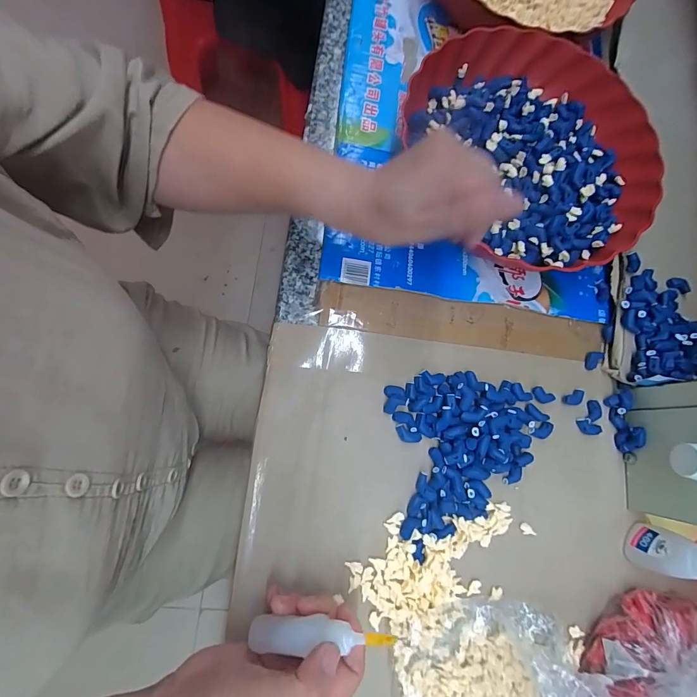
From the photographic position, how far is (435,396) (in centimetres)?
31.2

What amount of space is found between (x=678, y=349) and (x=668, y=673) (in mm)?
239

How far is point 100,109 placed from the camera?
0.736 feet

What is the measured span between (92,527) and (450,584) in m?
0.246

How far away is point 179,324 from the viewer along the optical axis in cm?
43.8

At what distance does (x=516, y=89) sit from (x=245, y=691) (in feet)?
1.728

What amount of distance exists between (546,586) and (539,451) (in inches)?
4.13

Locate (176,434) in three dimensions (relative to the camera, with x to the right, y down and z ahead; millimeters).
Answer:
(-146, 73, 312)

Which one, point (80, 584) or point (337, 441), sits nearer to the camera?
point (80, 584)

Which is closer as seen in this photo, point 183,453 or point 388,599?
point 388,599

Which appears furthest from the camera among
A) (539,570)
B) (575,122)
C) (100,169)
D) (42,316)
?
(575,122)

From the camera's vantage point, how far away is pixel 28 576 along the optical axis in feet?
0.574

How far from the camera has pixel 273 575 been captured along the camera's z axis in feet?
0.888

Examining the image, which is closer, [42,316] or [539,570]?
[42,316]

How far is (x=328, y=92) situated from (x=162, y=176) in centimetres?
21.3

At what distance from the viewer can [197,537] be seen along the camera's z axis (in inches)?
14.82

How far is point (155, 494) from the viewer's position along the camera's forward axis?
0.928ft

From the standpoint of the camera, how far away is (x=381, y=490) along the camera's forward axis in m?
0.293

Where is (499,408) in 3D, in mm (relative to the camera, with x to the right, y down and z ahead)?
(129, 51, 314)

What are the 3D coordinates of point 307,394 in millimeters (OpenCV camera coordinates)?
(-34, 39, 306)

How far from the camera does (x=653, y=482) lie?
311 mm

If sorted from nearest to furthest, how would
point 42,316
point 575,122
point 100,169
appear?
point 42,316
point 100,169
point 575,122

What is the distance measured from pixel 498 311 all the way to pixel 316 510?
9.35 inches
